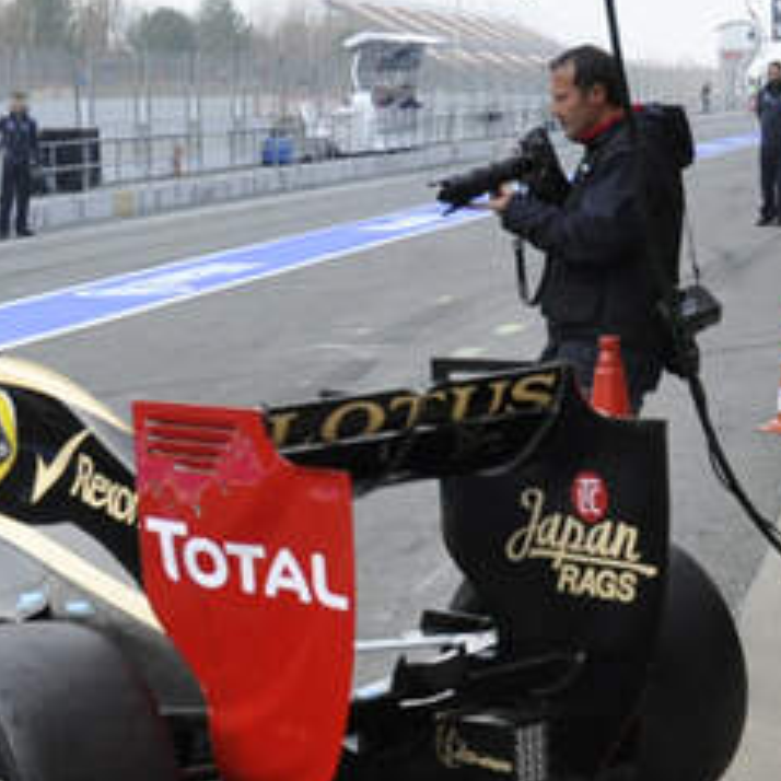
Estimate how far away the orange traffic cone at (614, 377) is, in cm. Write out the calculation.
Endpoints: (601, 336), (621, 418)
True size ≈ 26.0 cm
Size in the image = √((621 - 601)² + (418 - 336)²) = 84 px
Focal length ≈ 2220 px
Depth = focal length × true size / size in the image = 2220 × 26.0 / 84 = 687.1 cm
